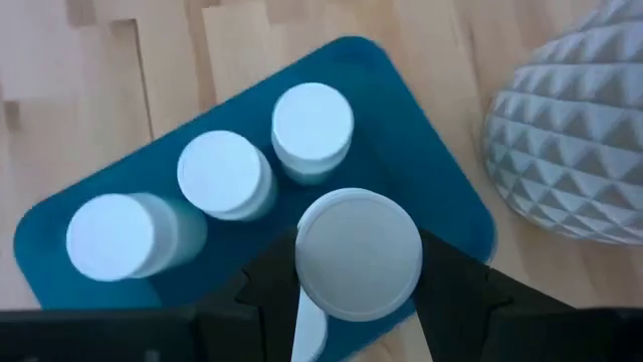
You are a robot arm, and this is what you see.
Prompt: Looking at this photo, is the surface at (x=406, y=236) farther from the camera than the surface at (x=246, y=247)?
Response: Nope.

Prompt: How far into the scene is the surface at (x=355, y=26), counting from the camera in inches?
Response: The depth is 9.0 inches.

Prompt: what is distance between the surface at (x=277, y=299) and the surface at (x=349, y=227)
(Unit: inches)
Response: Around 1.1 inches.

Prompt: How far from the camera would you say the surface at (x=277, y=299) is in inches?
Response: Approximately 2.9 inches.

